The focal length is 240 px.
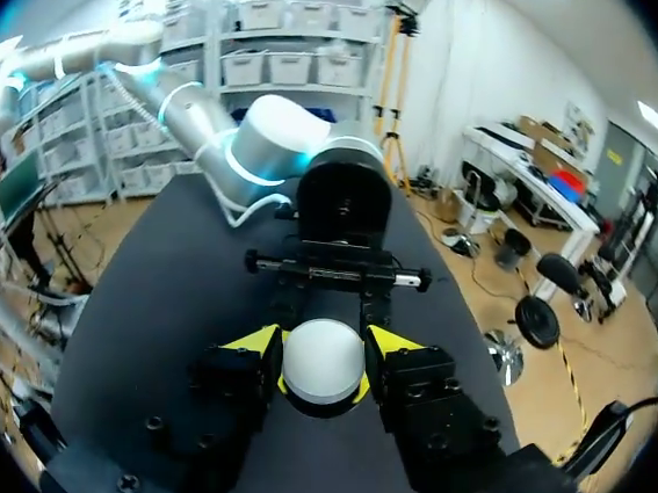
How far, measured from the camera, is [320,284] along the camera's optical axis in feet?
0.602

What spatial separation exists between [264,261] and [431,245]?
0.404 metres

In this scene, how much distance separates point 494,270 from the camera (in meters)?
1.581

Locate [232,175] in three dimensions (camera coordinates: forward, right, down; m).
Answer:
(0.311, -0.133, -0.098)

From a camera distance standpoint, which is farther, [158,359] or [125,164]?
[125,164]

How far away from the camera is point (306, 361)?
94mm

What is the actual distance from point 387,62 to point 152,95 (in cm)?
160.6

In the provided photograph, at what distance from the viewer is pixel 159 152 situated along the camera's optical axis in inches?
63.31

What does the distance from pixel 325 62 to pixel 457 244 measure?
165.1 centimetres

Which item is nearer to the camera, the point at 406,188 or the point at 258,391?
the point at 258,391

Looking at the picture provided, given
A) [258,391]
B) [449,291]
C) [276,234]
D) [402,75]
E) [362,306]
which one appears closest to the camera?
[258,391]

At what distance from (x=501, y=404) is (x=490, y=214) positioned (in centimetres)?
189.5

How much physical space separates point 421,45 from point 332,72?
1061mm

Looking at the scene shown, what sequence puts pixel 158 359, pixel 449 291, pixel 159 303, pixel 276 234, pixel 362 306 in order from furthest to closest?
pixel 276 234 → pixel 449 291 → pixel 159 303 → pixel 158 359 → pixel 362 306

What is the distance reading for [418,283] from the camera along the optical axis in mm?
184

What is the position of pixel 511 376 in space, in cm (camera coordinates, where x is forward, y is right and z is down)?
(93.2, 101.7, 72.9)

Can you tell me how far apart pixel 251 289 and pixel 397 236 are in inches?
12.41

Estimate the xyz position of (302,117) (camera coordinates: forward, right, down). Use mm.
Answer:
(290, -35, -170)

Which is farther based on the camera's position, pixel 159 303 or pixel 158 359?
pixel 159 303

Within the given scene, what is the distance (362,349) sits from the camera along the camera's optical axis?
0.336 ft

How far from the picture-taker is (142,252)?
0.390 m

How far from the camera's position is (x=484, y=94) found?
5.974 feet

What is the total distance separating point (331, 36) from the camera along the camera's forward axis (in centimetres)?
118.3
